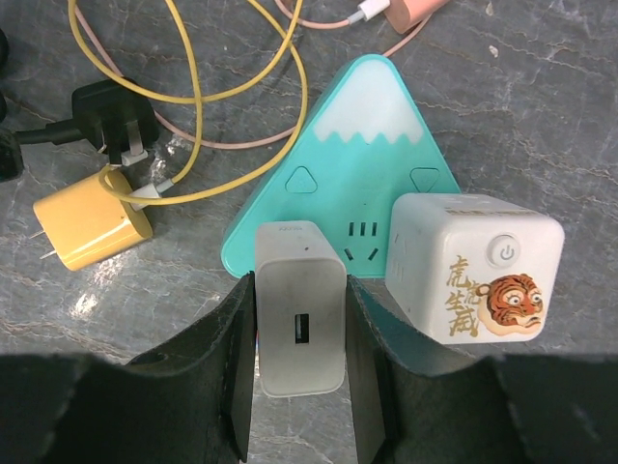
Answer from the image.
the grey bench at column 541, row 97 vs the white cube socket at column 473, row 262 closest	the white cube socket
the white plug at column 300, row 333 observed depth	5.2 inches
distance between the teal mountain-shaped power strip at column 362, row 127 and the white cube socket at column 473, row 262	3.3 inches
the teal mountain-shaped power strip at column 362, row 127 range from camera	7.4 inches
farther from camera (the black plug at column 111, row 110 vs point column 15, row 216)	point column 15, row 216
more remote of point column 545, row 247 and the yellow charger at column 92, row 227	the yellow charger at column 92, row 227
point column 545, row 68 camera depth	9.6 inches
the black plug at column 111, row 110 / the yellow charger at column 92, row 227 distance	2.4 inches
